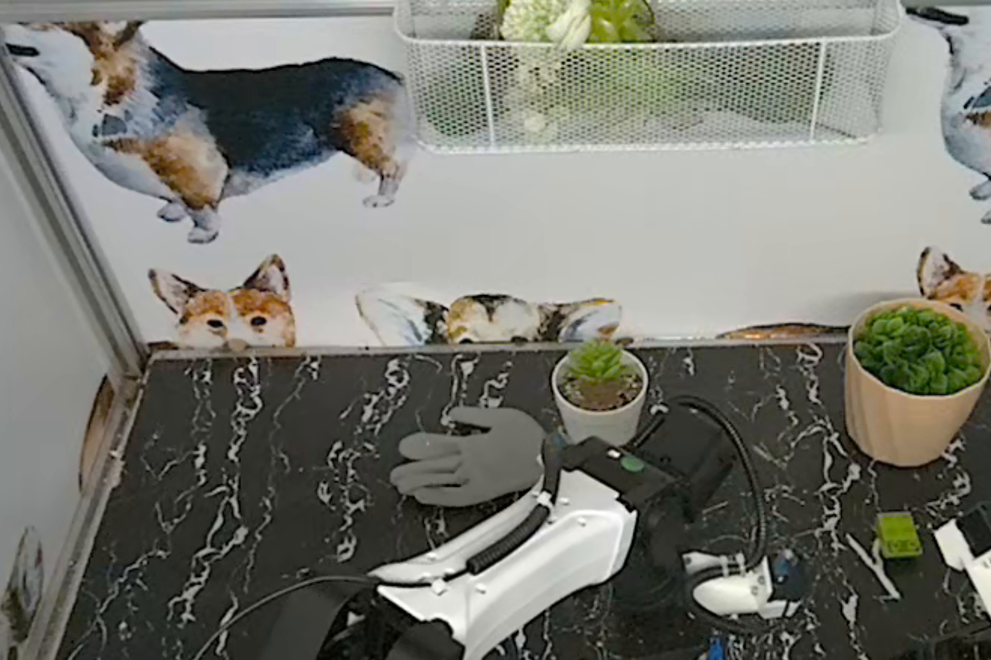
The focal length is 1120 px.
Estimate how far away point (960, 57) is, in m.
1.037
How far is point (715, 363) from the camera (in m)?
1.242
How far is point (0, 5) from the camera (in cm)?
93.8
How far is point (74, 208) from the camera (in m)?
1.109
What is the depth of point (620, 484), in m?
0.700
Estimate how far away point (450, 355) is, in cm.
124.5
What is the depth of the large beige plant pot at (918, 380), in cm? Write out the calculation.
Edge pixels: (845, 380), (990, 380)
Physical span ≈ 13.6 cm
Apparent span = 990 − 845 = 145 px
Distance = focal length × physical span ÷ apparent span = 1120 × 13.6 ÷ 145 = 105.0 cm
